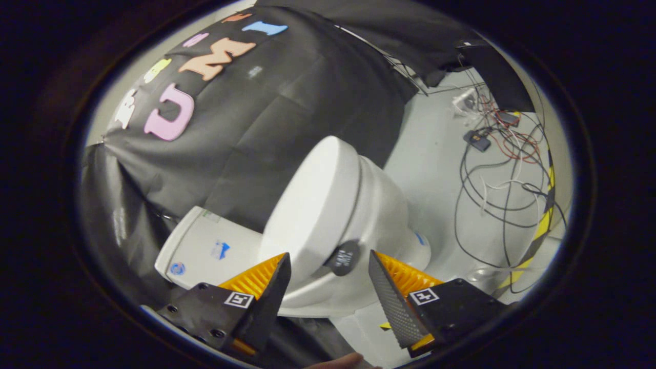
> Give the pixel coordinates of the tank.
(205, 251)
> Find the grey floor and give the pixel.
(436, 168)
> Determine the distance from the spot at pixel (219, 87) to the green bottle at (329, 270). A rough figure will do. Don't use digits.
Not in frame.
